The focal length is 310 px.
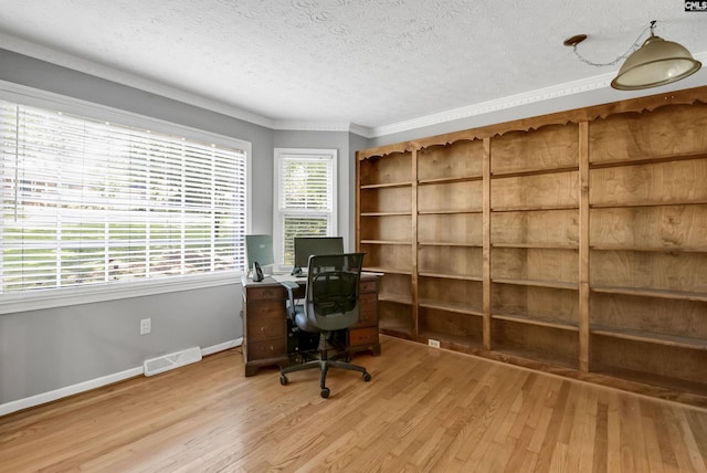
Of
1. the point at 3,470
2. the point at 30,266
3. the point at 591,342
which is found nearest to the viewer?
the point at 3,470

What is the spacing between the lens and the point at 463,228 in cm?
347

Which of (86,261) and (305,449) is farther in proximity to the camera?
(86,261)

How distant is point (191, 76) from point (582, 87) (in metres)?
3.39

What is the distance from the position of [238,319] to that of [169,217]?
4.22 ft

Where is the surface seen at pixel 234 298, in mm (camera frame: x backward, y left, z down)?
(-3396, 1289, 677)

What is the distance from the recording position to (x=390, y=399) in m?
2.30

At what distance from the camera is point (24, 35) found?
82.0 inches

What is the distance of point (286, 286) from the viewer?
8.69 ft

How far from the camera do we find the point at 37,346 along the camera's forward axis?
2.22 metres

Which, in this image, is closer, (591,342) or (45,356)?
(45,356)

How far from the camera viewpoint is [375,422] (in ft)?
6.63

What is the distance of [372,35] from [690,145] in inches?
101

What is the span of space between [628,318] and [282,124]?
3.91 m

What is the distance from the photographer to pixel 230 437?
189 centimetres

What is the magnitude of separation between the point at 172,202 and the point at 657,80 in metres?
3.59

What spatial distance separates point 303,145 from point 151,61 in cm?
169

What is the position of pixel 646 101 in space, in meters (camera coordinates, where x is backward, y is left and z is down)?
(-2.34, -2.19, -1.01)

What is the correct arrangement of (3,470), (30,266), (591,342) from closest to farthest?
(3,470), (30,266), (591,342)

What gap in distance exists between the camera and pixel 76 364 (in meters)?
2.38

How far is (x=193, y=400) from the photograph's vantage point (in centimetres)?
231

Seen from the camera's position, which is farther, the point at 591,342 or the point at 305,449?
the point at 591,342

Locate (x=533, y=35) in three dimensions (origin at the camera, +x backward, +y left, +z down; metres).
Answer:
(-2.10, -1.21, -1.35)
